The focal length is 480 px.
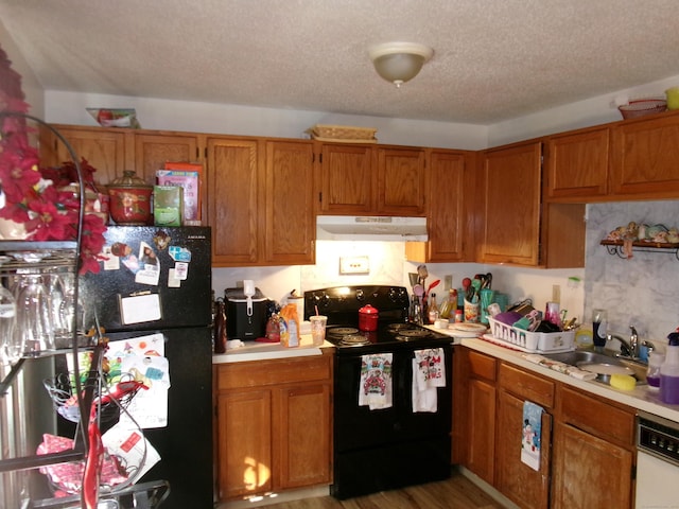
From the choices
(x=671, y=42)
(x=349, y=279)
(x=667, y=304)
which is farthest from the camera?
(x=349, y=279)

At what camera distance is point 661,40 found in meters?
2.01

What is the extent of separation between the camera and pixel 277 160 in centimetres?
296

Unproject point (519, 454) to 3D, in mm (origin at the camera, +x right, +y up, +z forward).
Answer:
(1008, -1121, 2717)

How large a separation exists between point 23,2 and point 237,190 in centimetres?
138

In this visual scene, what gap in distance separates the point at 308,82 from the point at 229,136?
1.89 ft

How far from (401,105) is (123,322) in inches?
82.5

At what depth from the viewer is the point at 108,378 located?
7.35 feet

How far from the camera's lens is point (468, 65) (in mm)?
2320

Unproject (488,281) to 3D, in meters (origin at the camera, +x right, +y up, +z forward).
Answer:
(1.12, -0.20, 3.63)

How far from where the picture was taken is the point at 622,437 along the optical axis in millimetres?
2145

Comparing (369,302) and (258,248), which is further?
(369,302)

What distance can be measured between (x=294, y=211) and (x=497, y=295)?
166 cm

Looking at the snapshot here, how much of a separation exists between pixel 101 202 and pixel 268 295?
1.34 meters

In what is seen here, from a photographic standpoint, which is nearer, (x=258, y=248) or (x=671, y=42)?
(x=671, y=42)

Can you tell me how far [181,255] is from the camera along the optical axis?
7.80 ft

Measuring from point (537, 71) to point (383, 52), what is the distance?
2.88ft

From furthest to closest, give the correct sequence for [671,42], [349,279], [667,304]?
[349,279], [667,304], [671,42]

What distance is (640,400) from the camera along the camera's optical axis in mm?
2068

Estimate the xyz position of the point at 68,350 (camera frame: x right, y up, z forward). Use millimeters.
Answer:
(-523, -185, 936)

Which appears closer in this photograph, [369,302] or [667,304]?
[667,304]

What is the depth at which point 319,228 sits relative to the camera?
120 inches

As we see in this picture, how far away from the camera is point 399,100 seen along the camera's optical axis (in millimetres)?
3000
